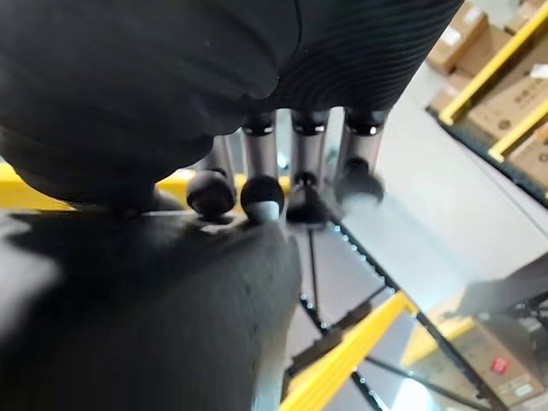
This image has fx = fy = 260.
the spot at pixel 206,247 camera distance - 2.8 inches.
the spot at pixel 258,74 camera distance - 2.2 inches.
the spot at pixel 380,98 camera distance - 3.2 inches.
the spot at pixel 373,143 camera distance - 4.0 inches.
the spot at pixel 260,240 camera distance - 3.7 inches.
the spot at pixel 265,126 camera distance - 4.3 inches.
